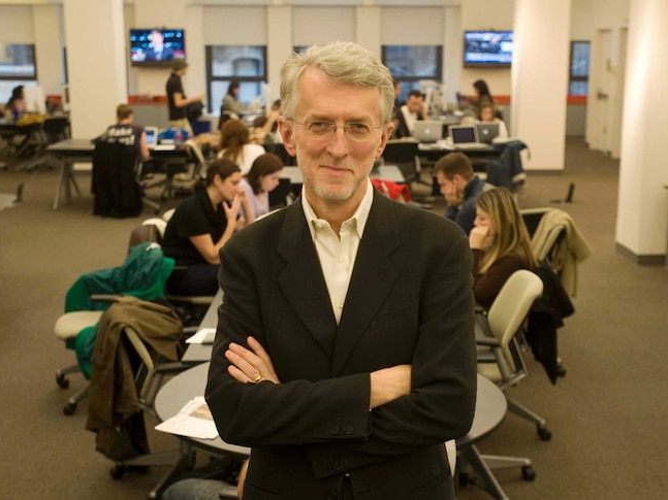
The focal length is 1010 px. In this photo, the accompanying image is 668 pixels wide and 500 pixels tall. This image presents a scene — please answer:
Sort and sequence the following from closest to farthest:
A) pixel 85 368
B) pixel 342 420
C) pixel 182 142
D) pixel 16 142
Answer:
pixel 342 420
pixel 85 368
pixel 182 142
pixel 16 142

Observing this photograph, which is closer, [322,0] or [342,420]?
[342,420]

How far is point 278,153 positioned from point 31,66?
37.6 ft

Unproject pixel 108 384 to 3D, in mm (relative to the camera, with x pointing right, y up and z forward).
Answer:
(-945, -564, 4259)

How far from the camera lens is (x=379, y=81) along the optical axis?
1838 millimetres

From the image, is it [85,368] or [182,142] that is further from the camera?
[182,142]

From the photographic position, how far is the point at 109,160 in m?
11.6

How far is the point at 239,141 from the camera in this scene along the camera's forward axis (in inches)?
346

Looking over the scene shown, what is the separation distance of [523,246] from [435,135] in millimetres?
8155

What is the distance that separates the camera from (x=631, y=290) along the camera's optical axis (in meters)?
8.27

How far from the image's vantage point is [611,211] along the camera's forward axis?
39.3ft

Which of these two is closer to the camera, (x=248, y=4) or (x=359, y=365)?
(x=359, y=365)

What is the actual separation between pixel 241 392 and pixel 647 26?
7853 mm

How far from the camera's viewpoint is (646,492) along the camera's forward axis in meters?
4.58

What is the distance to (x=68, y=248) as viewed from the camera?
992 centimetres

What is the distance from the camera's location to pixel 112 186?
38.2 ft

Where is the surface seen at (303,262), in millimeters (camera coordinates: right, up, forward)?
(-57, -23, 1853)

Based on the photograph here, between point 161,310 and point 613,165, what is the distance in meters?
13.2

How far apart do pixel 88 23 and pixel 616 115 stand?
29.7 feet

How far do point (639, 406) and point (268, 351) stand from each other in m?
4.25

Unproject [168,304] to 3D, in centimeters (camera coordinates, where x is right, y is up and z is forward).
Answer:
(-88, -29, 540)

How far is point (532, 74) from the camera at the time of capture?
14.7 meters

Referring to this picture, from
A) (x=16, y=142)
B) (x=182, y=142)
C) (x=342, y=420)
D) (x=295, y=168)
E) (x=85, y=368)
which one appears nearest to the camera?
(x=342, y=420)
